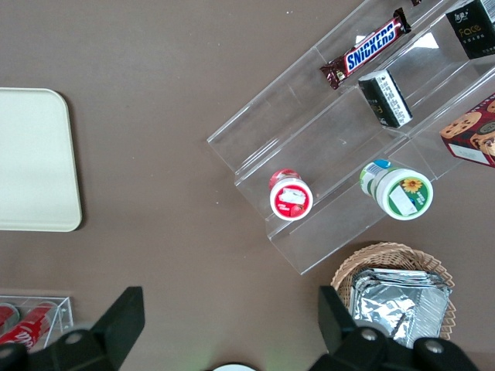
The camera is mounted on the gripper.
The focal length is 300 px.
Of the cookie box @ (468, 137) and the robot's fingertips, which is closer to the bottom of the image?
the robot's fingertips
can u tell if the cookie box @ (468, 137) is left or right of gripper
right
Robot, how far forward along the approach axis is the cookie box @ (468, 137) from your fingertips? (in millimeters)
around 187 millimeters
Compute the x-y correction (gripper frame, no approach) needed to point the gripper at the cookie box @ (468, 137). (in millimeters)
250 millimeters right, 85 millimeters up
